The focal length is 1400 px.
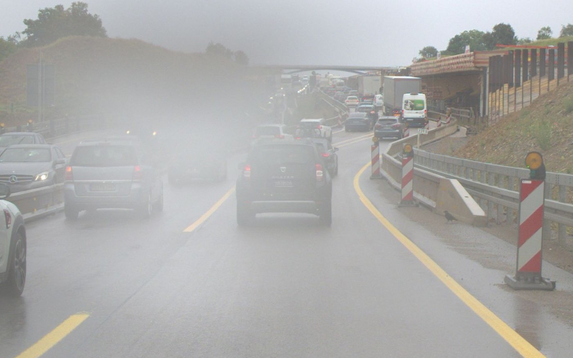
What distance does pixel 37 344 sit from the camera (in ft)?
36.0

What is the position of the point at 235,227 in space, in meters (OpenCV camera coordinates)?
(-0.93, 0.89, 25.62)

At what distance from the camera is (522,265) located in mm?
15387

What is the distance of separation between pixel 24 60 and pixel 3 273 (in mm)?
1633

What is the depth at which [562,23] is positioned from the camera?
15.2m

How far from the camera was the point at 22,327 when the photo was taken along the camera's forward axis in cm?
1082

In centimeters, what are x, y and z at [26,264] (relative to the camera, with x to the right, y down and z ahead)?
(-201, 66, 1088)

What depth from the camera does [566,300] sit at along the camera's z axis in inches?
600

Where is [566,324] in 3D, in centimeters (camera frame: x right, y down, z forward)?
(305, 157, 1524)

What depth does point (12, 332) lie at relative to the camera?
10.8 metres

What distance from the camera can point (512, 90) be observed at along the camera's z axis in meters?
15.4

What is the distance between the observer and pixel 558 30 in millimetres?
15279

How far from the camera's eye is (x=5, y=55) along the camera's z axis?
1083 centimetres
